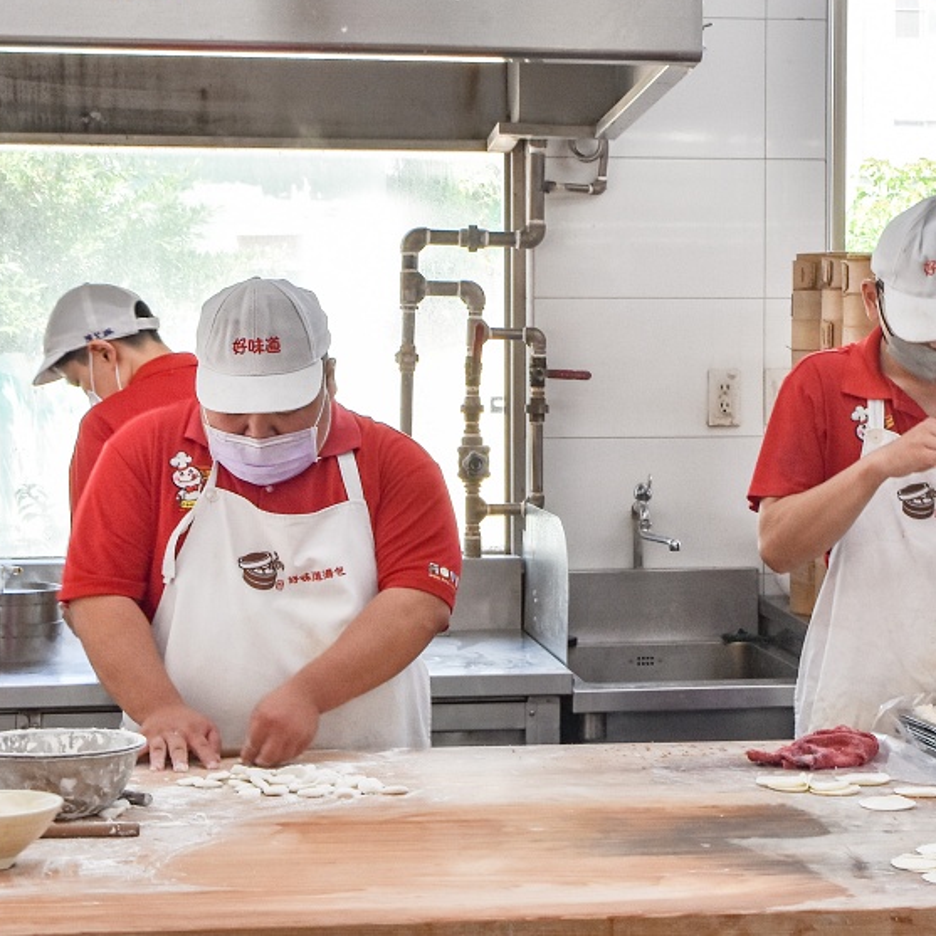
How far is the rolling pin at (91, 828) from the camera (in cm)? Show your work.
Edge pixels: (45, 829), (141, 828)
Real size: about 12.2 cm
Size in the image = sqrt((141 - 45)^2 + (829 - 828)^2) = 96 px
Focal length: about 1640 px
Distance = focal length * real size / size in the image = 1640 * 12.2 / 96 = 208.4 cm
